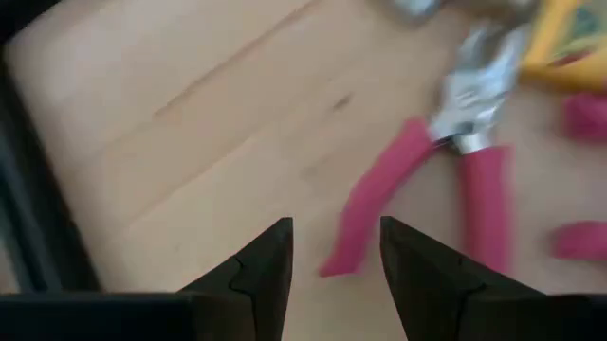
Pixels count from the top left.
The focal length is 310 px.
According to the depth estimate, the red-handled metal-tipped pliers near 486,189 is 119 millimeters from the camera.
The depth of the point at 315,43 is 153 millimeters.
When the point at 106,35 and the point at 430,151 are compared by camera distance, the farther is the point at 106,35.
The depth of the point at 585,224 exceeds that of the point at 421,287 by 39 millimeters.
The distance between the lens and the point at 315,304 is 124 millimeters.
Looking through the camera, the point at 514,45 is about 126 millimeters away.
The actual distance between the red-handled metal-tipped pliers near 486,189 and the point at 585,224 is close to 37 millimeters.
